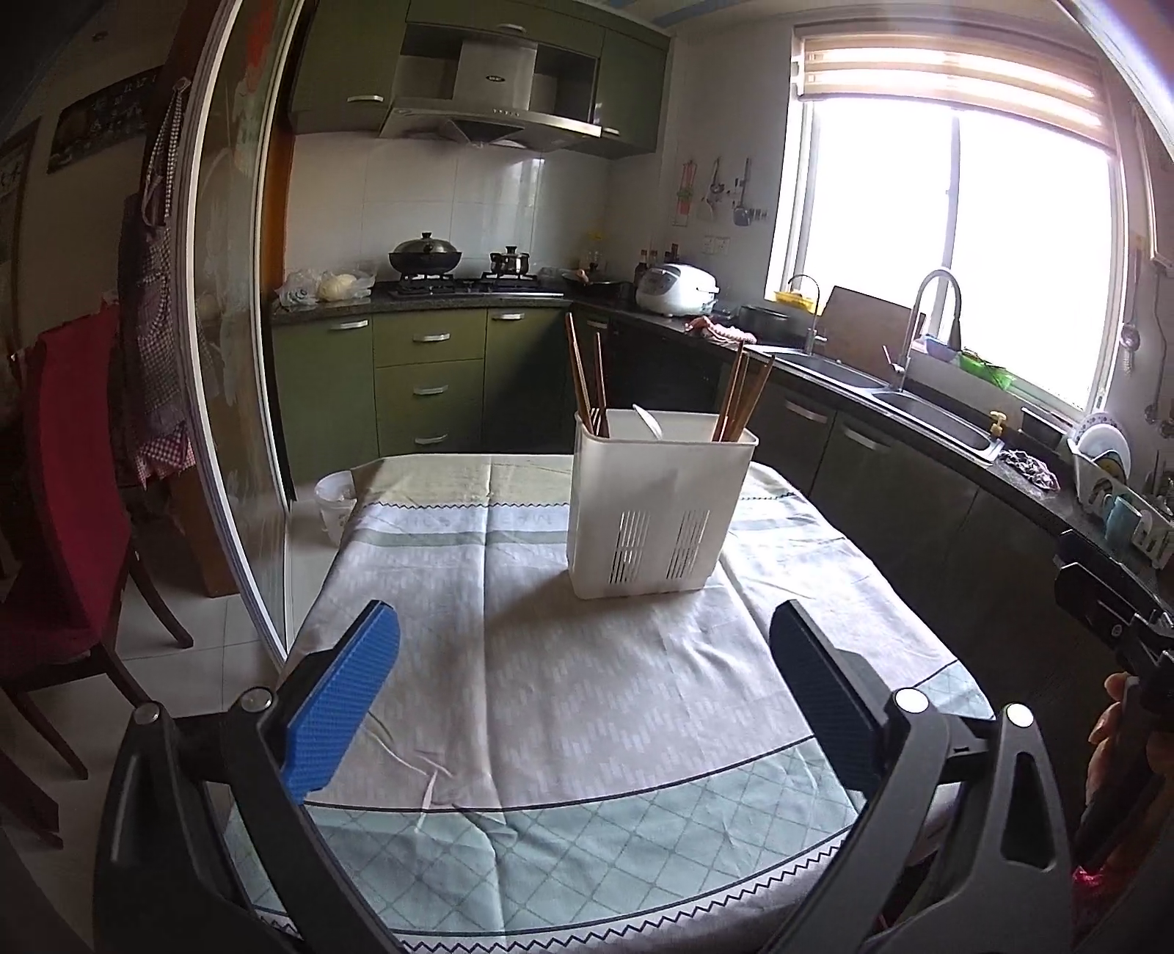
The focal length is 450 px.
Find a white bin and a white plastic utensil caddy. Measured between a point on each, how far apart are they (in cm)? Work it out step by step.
White bin: at (336, 488), depth ~ 149.5 cm
White plastic utensil caddy: at (650, 505), depth ~ 35.4 cm
Difference in the image plane ~ 96.4 cm
Depth difference = 149.5 - 35.4 = 114.1 cm
Distance = sqrt(difference in the image plane**2 + depth difference**2) = sqrt(96.4**2 + 114.1**2) = 149.4 cm
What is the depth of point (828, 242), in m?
1.459
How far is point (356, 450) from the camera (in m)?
1.718
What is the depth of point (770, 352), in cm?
131.5
